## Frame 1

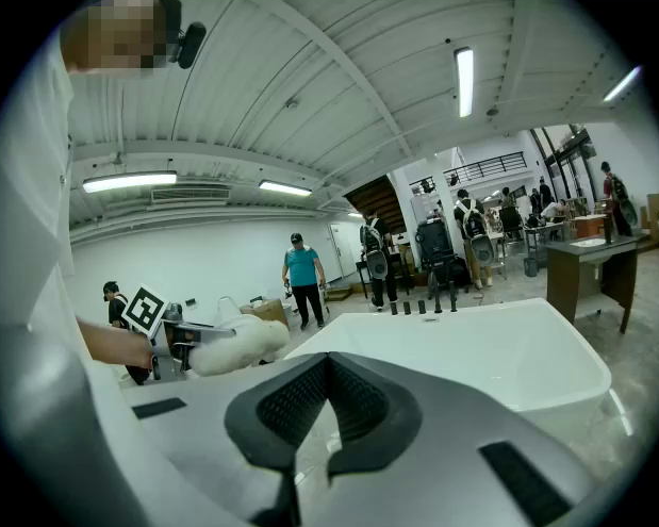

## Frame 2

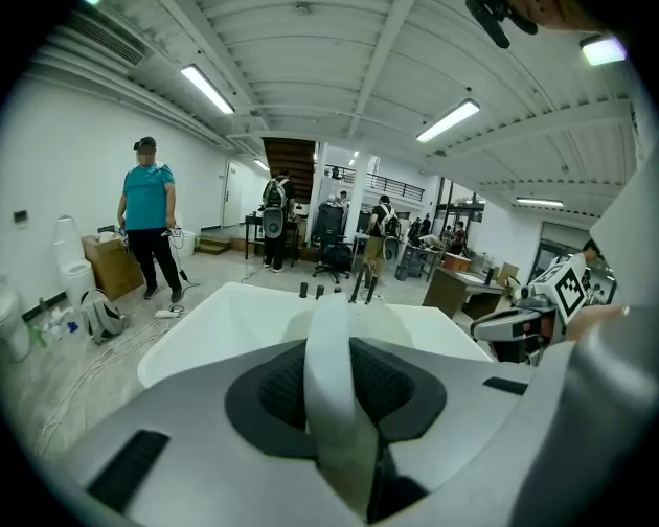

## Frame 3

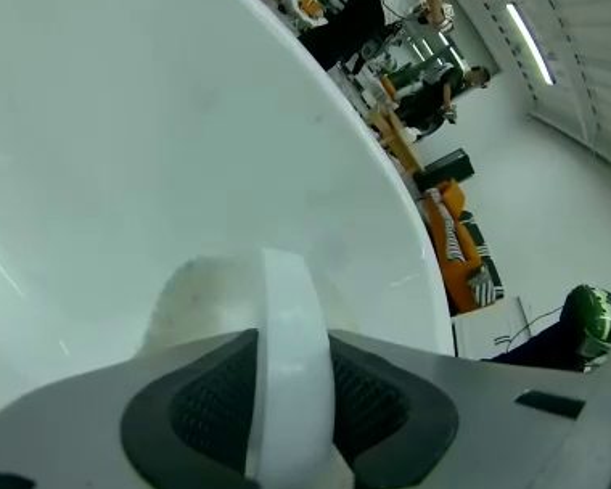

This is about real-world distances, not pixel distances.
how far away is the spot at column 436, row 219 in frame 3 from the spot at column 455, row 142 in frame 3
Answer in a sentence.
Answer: The estimated distance from the spot at column 436, row 219 in frame 3 to the spot at column 455, row 142 in frame 3 is 2.10 meters.
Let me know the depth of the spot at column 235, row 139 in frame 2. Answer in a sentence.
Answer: The spot at column 235, row 139 in frame 2 appears at a camera distance of 2.59 meters.
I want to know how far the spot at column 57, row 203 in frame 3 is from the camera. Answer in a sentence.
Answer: The image puts the spot at column 57, row 203 in frame 3 at a depth of 0.18 meters.
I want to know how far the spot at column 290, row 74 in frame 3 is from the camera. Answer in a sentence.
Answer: The camera is separated from the spot at column 290, row 74 in frame 3 by 0.14 meters.
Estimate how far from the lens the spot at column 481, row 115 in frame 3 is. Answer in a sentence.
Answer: The depth of the spot at column 481, row 115 in frame 3 is 3.62 meters.
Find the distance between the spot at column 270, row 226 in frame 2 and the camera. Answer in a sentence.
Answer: From the look of it, the spot at column 270, row 226 in frame 2 is 2.26 meters from the camera.
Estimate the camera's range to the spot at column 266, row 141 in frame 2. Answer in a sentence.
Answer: Seen from the camera, the spot at column 266, row 141 in frame 2 lies at a depth of 2.92 meters.
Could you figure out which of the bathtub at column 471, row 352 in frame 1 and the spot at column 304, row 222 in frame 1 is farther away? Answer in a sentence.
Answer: Seen from the camera, of the bathtub at column 471, row 352 in frame 1 and the spot at column 304, row 222 in frame 1 the further one is the spot at column 304, row 222 in frame 1.
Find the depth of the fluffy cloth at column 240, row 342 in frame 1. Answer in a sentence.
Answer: The fluffy cloth at column 240, row 342 in frame 1 lies at roughly 0.23 meters from the camera.
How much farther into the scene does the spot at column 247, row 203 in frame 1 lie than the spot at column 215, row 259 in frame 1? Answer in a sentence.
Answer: The range offset of the spot at column 247, row 203 in frame 1 beyond the spot at column 215, row 259 in frame 1 is 0.58 meters.
